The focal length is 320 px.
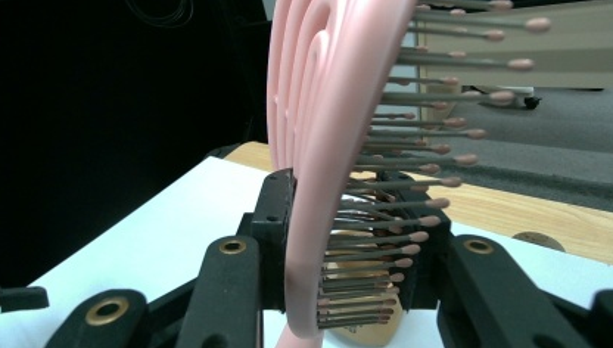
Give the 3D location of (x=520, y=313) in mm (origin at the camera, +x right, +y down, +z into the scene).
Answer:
(35, 23, 52)

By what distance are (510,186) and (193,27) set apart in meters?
1.47

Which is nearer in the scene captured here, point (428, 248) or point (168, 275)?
point (428, 248)

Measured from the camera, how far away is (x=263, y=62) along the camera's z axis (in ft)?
5.06

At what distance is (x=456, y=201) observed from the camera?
422 millimetres

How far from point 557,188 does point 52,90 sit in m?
1.79

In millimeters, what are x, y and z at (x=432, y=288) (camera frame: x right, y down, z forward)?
(32, 29, 81)

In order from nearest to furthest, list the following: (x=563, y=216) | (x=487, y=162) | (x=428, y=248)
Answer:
(x=428, y=248) → (x=563, y=216) → (x=487, y=162)

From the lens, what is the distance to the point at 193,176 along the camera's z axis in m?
0.60

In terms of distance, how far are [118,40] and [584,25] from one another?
62.11 inches

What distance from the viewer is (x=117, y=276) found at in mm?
425

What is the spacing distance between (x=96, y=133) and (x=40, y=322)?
0.91 meters

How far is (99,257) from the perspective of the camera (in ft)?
1.53

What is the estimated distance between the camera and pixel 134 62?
1.22 m

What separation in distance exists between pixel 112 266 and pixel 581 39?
1.44m

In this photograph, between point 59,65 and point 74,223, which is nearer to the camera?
point 59,65

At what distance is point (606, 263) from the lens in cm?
31.2

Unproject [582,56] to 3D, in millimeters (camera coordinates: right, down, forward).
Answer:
(933, -395, 1072)

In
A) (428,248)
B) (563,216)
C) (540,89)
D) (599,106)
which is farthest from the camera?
(540,89)

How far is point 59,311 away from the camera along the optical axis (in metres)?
0.40

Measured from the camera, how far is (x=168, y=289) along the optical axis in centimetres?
38.7

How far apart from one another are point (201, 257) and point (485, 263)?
40.6cm

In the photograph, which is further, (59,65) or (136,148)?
(136,148)
